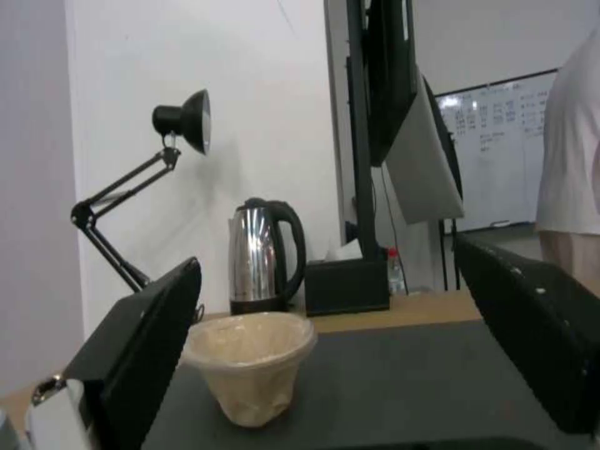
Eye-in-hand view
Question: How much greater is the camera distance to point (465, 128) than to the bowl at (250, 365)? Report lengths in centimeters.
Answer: 221.0 cm

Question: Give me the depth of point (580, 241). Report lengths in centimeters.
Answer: 108.9 cm

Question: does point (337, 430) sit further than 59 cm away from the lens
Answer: nope

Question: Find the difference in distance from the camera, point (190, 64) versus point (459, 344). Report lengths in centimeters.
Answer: 47.1 cm

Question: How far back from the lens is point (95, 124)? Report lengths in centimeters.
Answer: 99.8 cm

